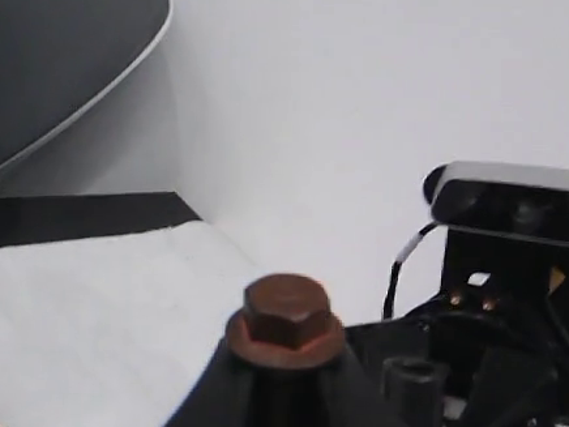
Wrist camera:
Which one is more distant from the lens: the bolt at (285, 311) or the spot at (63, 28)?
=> the spot at (63, 28)
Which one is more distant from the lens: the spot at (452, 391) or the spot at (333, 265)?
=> the spot at (333, 265)
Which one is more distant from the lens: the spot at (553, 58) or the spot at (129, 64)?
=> the spot at (129, 64)
